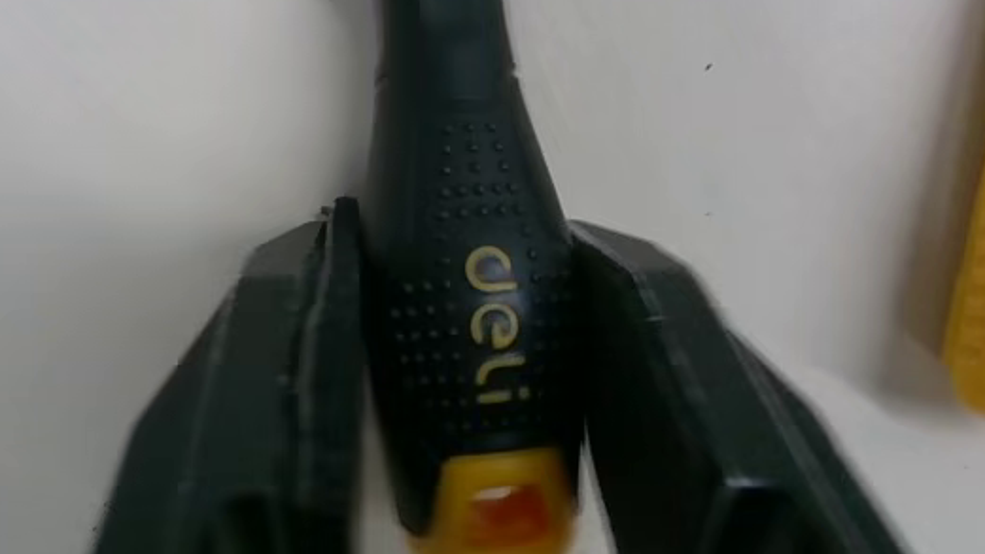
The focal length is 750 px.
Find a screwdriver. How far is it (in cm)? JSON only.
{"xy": [471, 337], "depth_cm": 7.8}
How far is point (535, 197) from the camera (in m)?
0.08
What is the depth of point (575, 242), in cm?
8.6
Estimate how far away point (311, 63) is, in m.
0.11
